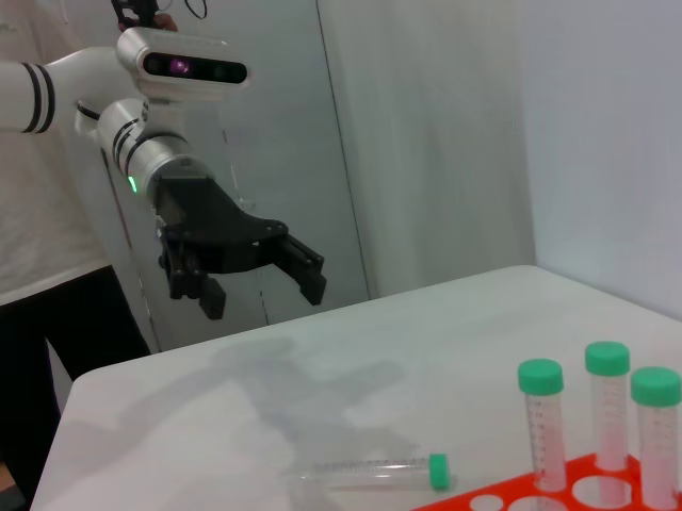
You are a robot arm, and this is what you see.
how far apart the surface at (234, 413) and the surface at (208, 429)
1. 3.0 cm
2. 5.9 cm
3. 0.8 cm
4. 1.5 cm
1
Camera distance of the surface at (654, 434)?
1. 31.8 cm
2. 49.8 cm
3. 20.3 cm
1
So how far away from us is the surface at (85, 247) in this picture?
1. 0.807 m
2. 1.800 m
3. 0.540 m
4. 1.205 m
4
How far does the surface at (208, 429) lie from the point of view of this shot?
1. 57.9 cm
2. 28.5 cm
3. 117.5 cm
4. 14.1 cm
1
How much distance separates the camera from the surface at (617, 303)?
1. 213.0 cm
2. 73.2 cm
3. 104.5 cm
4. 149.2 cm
2
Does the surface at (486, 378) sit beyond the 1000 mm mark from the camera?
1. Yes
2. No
2
